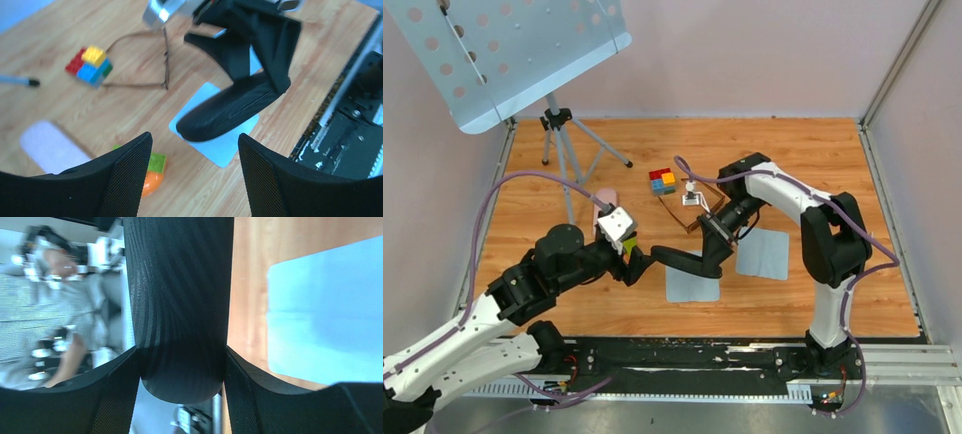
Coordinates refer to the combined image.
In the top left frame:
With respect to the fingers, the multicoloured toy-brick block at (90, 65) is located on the left.
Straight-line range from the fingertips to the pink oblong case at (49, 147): 31.6 cm.
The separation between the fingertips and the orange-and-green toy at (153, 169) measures 21.0 cm.
